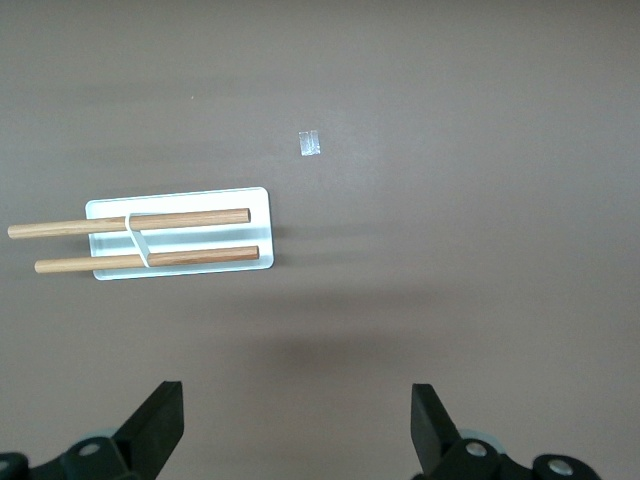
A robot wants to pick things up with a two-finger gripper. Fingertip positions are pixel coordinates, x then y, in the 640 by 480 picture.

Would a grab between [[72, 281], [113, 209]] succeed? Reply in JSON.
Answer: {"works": true}

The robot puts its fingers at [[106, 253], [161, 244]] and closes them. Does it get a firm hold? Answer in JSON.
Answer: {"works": true}

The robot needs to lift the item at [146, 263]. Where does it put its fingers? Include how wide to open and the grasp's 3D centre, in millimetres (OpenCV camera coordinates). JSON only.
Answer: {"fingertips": [[127, 279], [131, 199]], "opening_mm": 84, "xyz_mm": [-203, -5, 403]}

